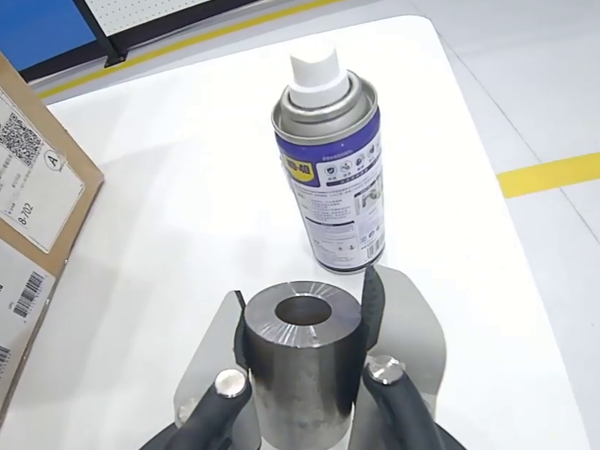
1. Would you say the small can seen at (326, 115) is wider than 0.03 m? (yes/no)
Yes.
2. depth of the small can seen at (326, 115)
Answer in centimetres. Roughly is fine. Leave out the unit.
13
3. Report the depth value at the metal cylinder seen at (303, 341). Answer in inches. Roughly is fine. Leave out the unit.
4
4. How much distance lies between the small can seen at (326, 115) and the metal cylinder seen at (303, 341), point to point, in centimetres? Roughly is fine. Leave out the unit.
9
